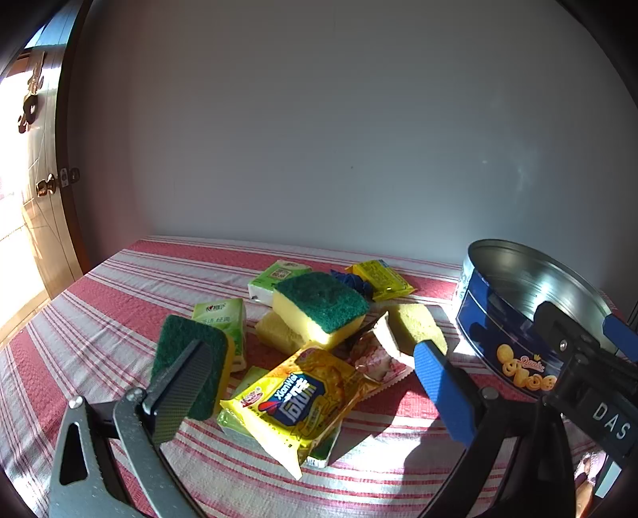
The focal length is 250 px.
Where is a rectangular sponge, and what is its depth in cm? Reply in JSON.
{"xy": [319, 308], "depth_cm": 20.6}
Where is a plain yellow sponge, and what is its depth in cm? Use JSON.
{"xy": [413, 324], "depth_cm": 23.4}
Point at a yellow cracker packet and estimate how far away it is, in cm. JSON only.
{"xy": [295, 405], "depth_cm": 13.2}
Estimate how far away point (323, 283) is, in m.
0.233
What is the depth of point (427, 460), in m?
0.131
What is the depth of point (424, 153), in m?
0.333
